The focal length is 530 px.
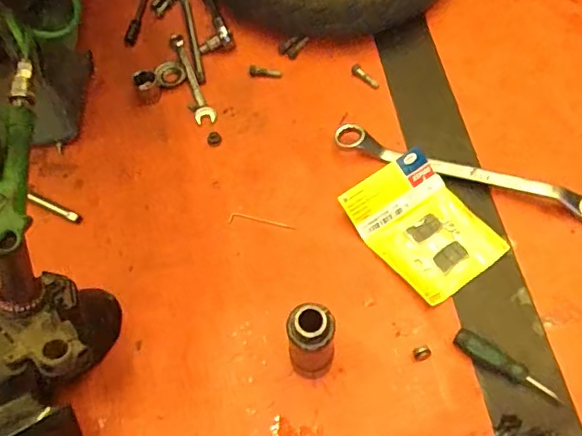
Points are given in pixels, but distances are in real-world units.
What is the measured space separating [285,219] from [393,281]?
17.7 centimetres

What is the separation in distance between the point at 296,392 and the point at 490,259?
0.31m

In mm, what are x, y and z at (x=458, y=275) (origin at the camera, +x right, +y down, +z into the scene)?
(224, 77, 711)

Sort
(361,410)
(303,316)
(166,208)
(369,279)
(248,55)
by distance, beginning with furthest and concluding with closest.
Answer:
(248,55) → (166,208) → (369,279) → (361,410) → (303,316)

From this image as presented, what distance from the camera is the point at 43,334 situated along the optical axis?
573 mm

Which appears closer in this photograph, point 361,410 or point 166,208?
point 361,410

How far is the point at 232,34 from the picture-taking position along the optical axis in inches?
36.48

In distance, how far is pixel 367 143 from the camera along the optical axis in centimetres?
80.3

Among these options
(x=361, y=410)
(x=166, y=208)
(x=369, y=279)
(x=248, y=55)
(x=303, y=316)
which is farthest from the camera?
(x=248, y=55)

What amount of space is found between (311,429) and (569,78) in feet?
2.25

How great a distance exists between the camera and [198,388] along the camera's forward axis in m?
0.67

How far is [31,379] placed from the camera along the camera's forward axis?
22.37 inches

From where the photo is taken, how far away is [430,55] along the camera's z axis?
0.91 meters

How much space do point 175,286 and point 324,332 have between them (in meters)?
0.28

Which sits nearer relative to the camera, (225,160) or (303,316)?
(303,316)

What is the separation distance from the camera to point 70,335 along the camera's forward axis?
0.58 m

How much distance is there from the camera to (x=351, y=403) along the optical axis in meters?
0.65

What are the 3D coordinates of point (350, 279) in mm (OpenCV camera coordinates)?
(80, 83, 719)

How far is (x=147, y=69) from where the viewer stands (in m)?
0.92

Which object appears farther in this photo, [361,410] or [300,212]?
[300,212]

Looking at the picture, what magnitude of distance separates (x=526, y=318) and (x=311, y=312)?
310mm

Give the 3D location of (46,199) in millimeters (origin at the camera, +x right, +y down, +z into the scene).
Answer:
(-371, -28, 808)

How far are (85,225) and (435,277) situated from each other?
20.01 inches
